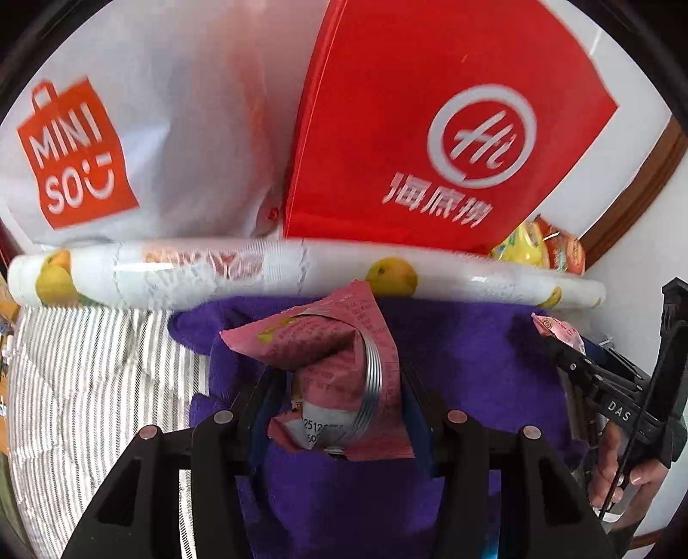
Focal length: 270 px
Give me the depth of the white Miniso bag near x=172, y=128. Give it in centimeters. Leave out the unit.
8.7
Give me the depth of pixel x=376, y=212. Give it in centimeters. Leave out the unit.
19.4
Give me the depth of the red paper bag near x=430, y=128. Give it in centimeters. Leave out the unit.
12.8
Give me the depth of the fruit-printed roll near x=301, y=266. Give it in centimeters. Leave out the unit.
15.6
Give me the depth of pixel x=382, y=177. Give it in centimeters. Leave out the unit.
16.4
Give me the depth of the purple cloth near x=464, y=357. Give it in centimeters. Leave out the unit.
22.5
